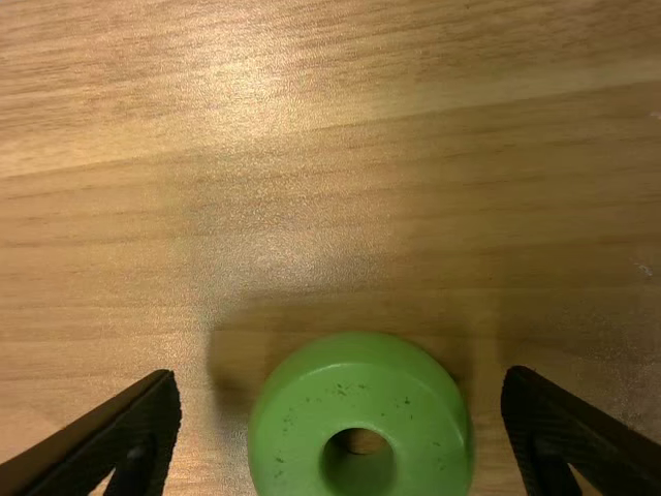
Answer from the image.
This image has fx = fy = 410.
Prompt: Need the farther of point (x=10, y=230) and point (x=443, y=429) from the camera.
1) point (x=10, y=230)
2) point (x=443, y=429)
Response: 1) point (x=10, y=230)

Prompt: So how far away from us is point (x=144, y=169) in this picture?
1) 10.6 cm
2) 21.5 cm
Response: 1) 10.6 cm

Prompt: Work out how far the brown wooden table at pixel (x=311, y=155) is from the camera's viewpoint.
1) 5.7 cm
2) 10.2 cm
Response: 2) 10.2 cm

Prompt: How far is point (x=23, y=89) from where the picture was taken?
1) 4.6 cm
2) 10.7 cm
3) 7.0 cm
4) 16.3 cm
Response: 2) 10.7 cm

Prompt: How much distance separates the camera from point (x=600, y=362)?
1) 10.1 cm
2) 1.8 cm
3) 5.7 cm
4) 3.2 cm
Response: 1) 10.1 cm

